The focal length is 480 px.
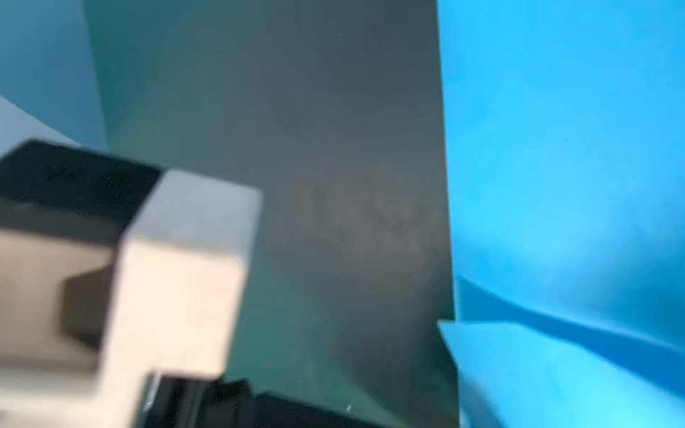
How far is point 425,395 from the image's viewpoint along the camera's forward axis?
0.180 m

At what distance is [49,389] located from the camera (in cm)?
9.9

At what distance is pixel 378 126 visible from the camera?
172 mm

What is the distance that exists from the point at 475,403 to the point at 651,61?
0.112 meters

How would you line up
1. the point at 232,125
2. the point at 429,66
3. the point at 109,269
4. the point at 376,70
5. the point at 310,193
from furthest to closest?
1. the point at 232,125
2. the point at 310,193
3. the point at 376,70
4. the point at 429,66
5. the point at 109,269

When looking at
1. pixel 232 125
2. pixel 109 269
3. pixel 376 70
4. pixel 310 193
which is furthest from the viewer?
pixel 232 125

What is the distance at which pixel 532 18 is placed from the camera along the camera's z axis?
0.359ft

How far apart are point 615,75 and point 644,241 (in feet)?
0.116

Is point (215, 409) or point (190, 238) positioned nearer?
point (190, 238)

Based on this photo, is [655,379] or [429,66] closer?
[655,379]

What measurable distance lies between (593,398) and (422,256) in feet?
0.231

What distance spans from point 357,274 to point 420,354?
0.139 ft

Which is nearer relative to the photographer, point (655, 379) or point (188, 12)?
point (655, 379)

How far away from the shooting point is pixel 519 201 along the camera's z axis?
0.404 feet

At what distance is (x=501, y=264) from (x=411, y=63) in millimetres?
66

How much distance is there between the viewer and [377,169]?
178 mm

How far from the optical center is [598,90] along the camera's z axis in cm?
9.8

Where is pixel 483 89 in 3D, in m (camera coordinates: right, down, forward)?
(0.038, -0.032, 0.126)

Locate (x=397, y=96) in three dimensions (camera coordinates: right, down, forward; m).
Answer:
(0.019, -0.037, 0.161)

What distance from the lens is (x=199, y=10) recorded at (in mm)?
289

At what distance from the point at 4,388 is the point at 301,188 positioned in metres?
0.142

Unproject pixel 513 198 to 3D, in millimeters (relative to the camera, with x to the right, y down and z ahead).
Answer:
(47, -4, 124)

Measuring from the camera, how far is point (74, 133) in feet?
1.877
